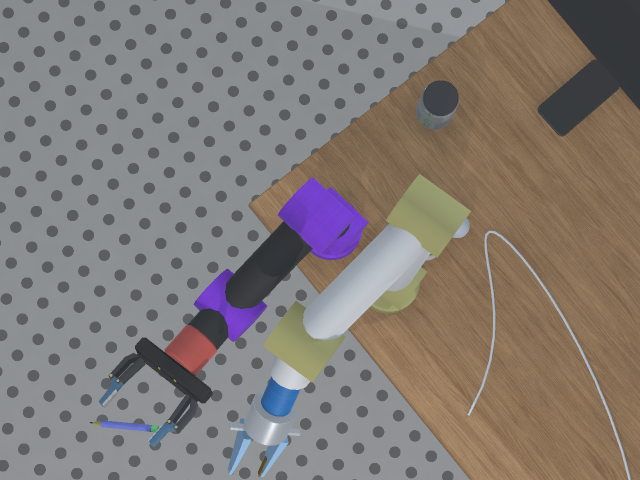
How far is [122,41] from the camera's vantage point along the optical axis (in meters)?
4.371

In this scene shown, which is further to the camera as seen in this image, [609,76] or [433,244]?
[609,76]

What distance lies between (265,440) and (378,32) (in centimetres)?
170.3

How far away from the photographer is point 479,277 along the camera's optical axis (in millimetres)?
3430

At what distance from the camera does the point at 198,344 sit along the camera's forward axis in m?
3.087

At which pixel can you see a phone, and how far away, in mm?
[578, 97], 3481 mm

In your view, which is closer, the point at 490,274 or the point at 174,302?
the point at 490,274

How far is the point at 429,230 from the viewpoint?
267.3 cm

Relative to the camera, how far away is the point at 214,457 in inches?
166.72

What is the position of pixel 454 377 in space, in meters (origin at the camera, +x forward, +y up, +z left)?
(3.400, -0.241, -0.236)

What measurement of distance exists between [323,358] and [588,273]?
831 millimetres

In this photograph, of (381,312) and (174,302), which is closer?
(381,312)

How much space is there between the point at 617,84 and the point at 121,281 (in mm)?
1312

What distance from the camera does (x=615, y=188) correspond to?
3.467m

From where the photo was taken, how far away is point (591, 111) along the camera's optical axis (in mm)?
3479

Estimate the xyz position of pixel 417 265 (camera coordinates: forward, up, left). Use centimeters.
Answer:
(299.2, -3.9, -15.0)

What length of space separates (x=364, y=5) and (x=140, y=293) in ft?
2.721

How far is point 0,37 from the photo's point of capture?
14.301 ft
